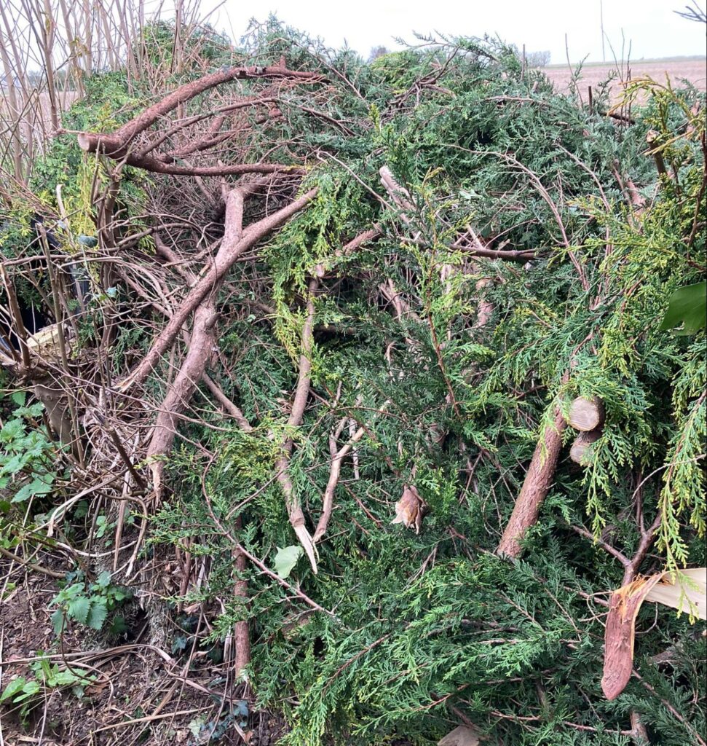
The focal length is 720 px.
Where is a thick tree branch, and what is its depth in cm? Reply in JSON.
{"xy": [214, 274], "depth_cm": 196.2}
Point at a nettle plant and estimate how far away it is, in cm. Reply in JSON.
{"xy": [89, 603], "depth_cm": 182.4}
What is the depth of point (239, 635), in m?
1.71
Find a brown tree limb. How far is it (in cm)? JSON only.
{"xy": [295, 423], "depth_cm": 184.0}
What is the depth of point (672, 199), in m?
1.23
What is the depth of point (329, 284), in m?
2.11
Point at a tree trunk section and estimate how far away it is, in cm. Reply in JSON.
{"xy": [533, 488], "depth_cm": 144.3}
